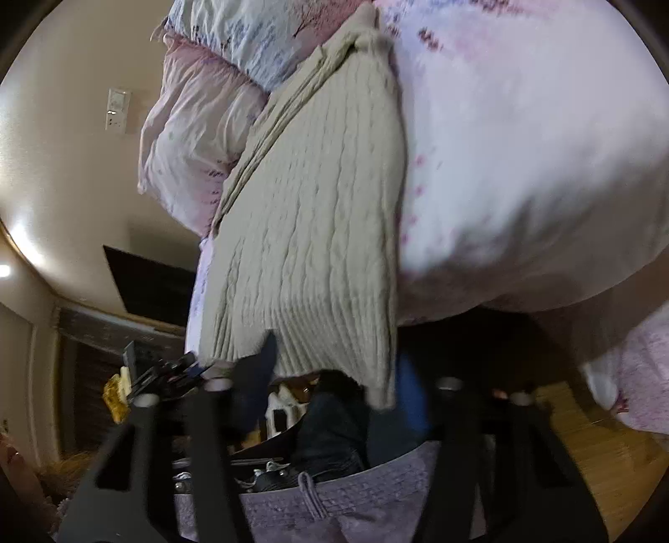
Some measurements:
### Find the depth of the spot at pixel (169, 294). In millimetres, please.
1308 millimetres

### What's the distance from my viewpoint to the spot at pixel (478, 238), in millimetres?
76 millimetres

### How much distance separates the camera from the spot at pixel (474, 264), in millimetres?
83 millimetres

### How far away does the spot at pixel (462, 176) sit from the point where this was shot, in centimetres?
8 centimetres

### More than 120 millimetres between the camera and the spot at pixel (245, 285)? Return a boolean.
true

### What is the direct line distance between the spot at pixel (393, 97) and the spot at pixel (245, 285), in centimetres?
19 centimetres

